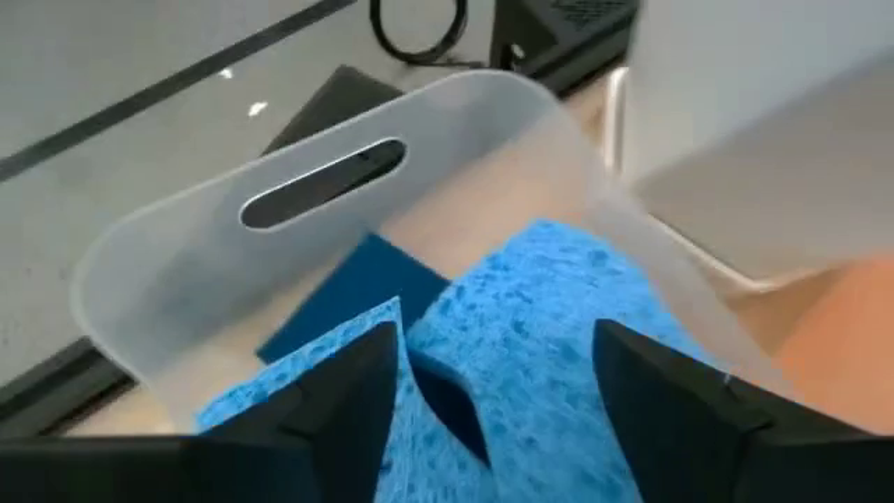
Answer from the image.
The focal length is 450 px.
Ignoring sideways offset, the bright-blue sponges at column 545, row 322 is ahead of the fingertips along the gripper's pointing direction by 1.4 centimeters.
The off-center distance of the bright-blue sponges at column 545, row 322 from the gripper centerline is 1.6 centimeters to the right.
